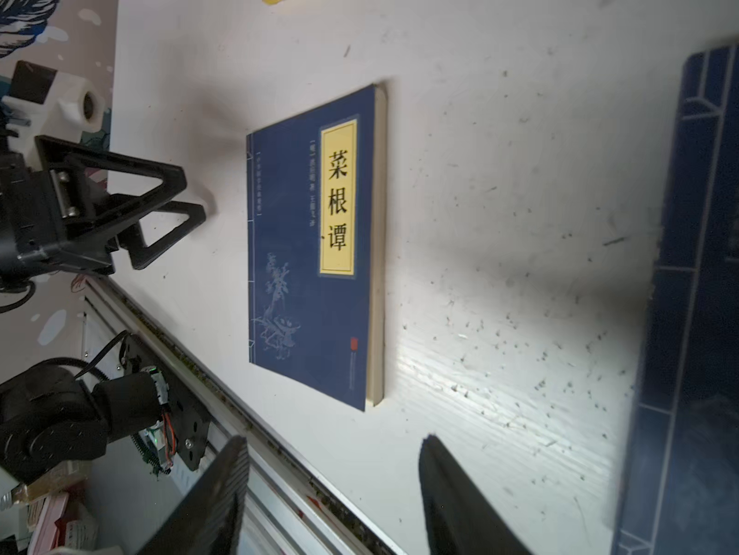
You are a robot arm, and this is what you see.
Is the book at (315, 158) on the gripper's right or left side?

left

How much should the hand move in the plane perpendicular to the gripper's axis to point right at the yellow label at (337, 137)? Measure in millimeters.

5mm to the right, 69mm up

How much should the hand move up or down, in its own frame, to line up with the book at (315, 158)? Measure in millimeters.

56mm up

How far should I advance the hand so its fingertips are level with the book at (315, 158)? Measure in millimeters.

approximately 166mm

